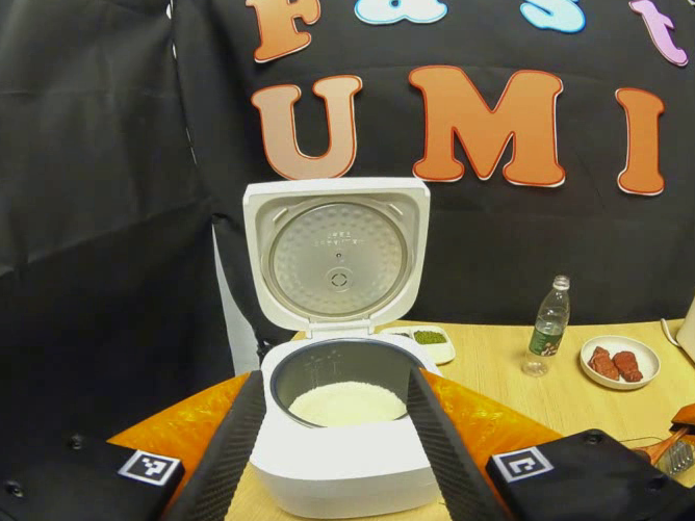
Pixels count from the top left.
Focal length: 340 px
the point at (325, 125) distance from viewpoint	770 millimetres.
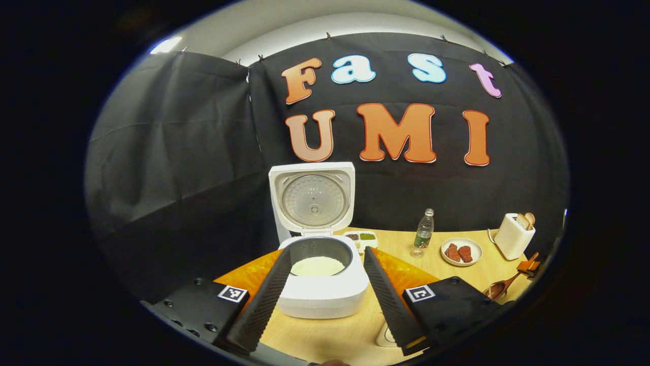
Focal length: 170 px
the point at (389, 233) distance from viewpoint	713 millimetres.
